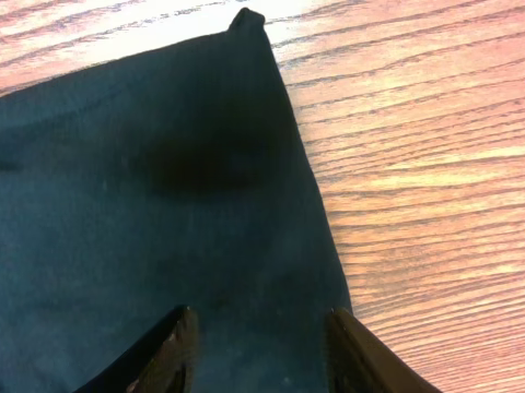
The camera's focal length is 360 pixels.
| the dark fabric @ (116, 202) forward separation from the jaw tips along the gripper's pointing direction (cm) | 7.9 |
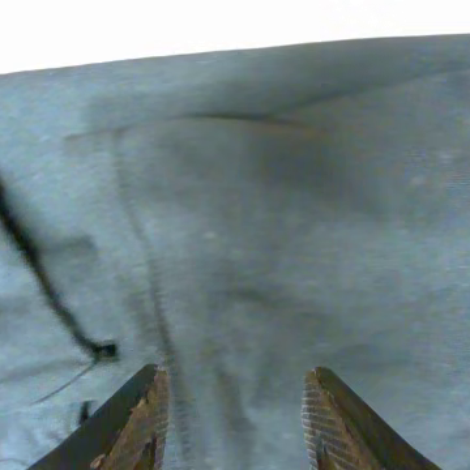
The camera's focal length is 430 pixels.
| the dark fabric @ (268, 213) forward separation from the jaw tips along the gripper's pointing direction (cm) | 8.4 |
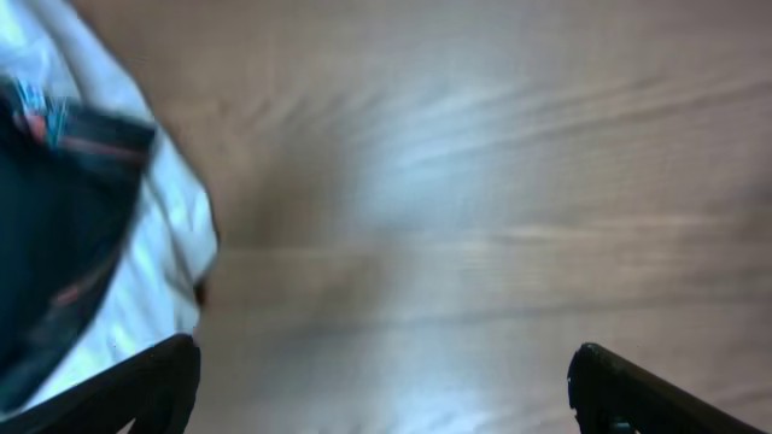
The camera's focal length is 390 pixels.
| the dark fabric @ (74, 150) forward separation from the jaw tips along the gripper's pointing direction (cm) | 13.4 |
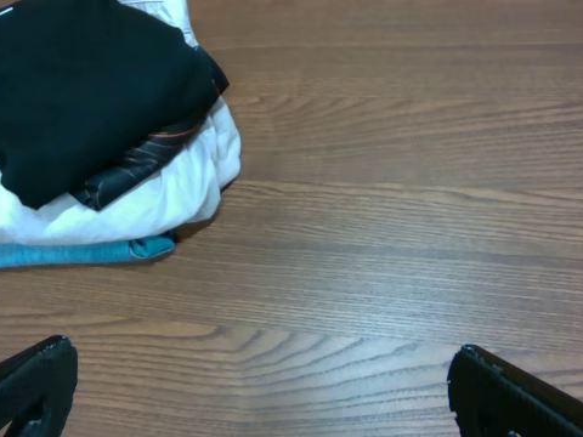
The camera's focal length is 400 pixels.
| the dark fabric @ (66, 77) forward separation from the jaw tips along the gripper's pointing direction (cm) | 29.8 |
